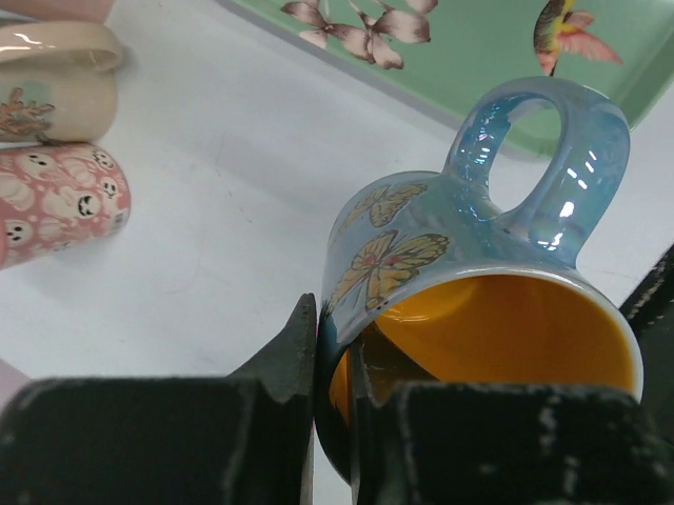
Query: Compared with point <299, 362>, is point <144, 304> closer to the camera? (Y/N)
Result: N
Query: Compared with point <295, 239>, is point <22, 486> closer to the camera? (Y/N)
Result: Y
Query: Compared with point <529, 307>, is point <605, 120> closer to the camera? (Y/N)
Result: Y
